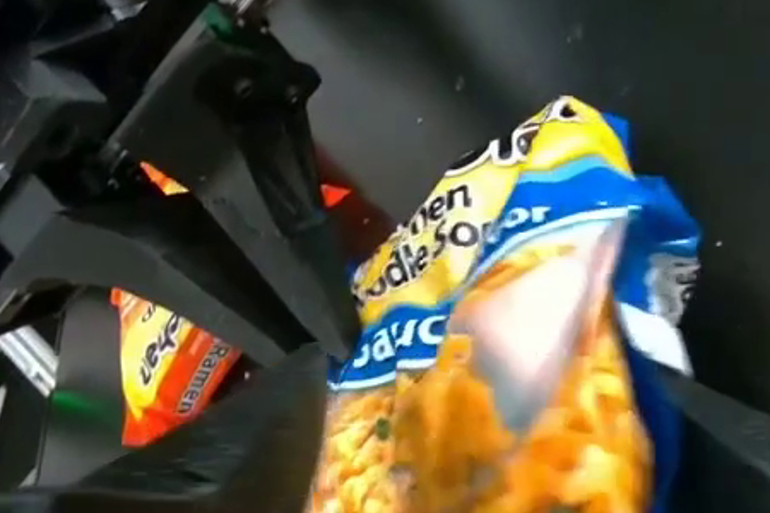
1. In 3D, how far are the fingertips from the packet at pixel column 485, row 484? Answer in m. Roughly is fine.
Approximately 0.03 meters
